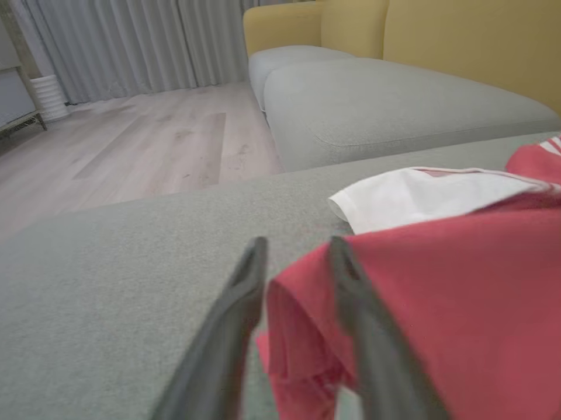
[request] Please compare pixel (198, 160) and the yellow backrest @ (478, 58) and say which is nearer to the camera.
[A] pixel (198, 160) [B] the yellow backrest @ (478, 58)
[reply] [B]
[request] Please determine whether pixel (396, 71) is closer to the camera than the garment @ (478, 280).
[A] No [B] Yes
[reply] [A]
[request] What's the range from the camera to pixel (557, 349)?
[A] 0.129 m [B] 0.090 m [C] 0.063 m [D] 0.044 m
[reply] [A]
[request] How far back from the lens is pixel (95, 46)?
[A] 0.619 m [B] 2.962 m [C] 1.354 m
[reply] [B]
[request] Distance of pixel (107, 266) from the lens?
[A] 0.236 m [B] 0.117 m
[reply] [A]
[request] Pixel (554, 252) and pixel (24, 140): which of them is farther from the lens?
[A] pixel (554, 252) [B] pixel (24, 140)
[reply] [B]
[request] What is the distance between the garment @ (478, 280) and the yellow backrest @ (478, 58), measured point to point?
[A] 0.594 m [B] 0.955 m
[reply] [B]
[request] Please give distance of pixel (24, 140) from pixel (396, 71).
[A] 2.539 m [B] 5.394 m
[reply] [A]
